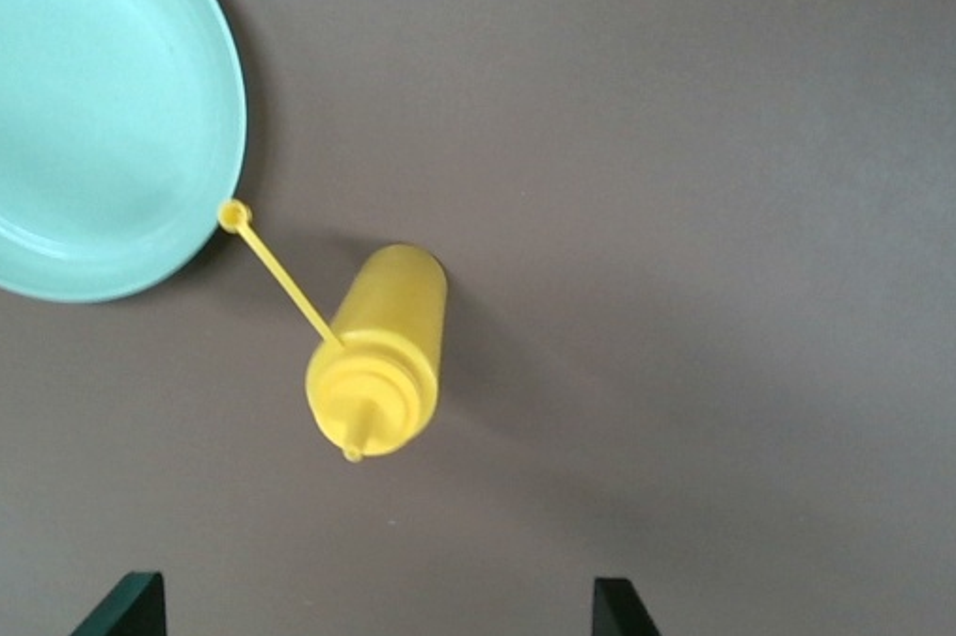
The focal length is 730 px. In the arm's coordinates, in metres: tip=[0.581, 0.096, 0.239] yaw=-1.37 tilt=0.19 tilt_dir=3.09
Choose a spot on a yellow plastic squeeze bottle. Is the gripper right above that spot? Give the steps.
Yellow plastic squeeze bottle: pixel (377, 362)
Spot straight below the gripper: (412, 420)
Gap right in the picture ≈ -0.012 m
Gap up in the picture ≈ 0.021 m
Picture right, in the arm's axes = (cos(yaw), sin(yaw)) = (cos(-1.37), sin(-1.37)) = (0.199, -0.980)
Picture up, in the arm's axes = (-sin(yaw), cos(yaw)) = (0.980, 0.199)
Move = gap right × picture right + gap up × picture up = -0.012 × (0.199, -0.980) + 0.021 × (0.980, 0.199) = (0.018, 0.016) m
Target = tip + move = (0.581, 0.096) + (0.018, 0.016) = (0.599, 0.112) m
Distance to move = √(0.018² + 0.016²) = 0.024 m
Lined up (within 0.02 m)? 0.024 ≥ 0.02, so no
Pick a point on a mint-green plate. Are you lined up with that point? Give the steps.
Mint-green plate: pixel (38, 66)
Spot straight below the gripper: (412, 420)
Gap right in the picture ≈ -0.194 m
Gap up in the picture ≈ 0.124 m
Picture right, in the arm's axes = (cos(yaw), sin(yaw)) = (cos(-1.37), sin(-1.37)) = (0.199, -0.980)
Picture up, in the arm's axes = (-sin(yaw), cos(yaw)) = (0.980, 0.199)
Move = gap right × picture right + gap up × picture up = -0.194 × (0.199, -0.980) + 0.124 × (0.980, 0.199) = (0.083, 0.215) m
Target = tip + move = (0.581, 0.096) + (0.083, 0.215) = (0.664, 0.311) m
Distance to move = √(0.083² + 0.215²) = 0.230 m
Lined up (within 0.02 m)? 0.230 ≥ 0.02, so no
